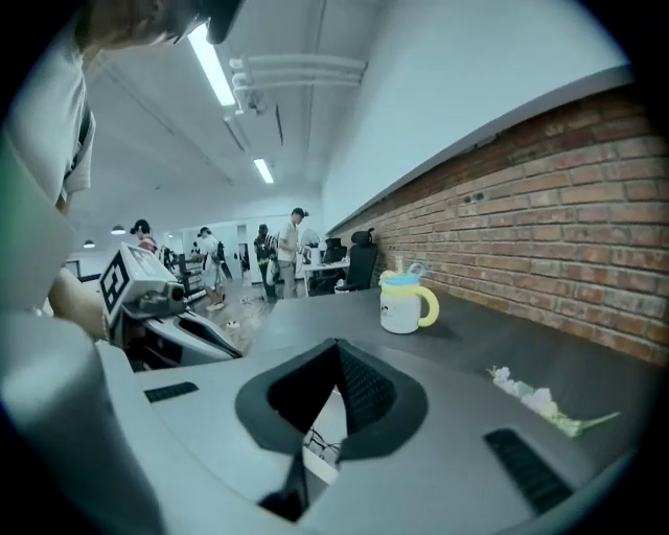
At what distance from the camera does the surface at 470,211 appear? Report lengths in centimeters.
approx. 59.8 centimeters
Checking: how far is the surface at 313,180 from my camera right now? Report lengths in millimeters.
approx. 4459 millimeters
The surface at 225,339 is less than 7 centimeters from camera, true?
no
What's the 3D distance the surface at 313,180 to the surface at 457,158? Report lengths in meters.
approx. 4.577 meters
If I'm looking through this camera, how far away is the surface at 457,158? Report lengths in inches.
approx. 23.3 inches
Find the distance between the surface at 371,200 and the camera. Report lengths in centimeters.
approx. 142.1 centimeters
